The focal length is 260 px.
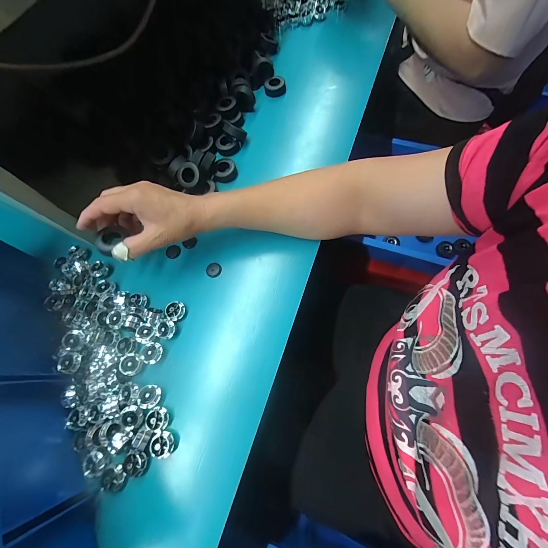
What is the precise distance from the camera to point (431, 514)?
0.700 ft

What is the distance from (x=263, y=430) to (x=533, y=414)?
0.420 metres

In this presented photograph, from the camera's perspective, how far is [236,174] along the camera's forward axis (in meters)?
0.418

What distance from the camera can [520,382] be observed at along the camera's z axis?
0.168 m

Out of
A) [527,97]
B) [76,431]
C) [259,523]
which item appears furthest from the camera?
[527,97]

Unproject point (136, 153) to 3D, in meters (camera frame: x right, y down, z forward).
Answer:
(-0.212, -0.185, 0.394)

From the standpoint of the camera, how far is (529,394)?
16.2 cm

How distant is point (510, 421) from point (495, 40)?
1.739 feet

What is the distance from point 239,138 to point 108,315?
0.332 metres

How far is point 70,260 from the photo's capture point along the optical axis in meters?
0.378

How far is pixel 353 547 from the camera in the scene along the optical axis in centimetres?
43.1

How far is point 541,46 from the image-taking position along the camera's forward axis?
0.461 m

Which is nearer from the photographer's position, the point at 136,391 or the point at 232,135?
the point at 136,391

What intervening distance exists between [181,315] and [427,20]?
749 millimetres

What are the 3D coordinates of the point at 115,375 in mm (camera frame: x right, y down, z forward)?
(-190, 121, 305)

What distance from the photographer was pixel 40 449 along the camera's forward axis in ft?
0.898

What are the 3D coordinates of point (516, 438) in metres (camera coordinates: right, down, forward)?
(0.156, 0.106, 0.165)

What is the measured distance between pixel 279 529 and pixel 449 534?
30.2 cm

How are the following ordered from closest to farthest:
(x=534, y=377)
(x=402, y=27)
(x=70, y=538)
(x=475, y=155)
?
(x=534, y=377)
(x=475, y=155)
(x=70, y=538)
(x=402, y=27)

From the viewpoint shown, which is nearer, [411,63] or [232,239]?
[232,239]

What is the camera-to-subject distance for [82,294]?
35.8 cm

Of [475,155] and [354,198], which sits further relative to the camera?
[354,198]

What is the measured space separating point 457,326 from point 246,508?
1.375 feet
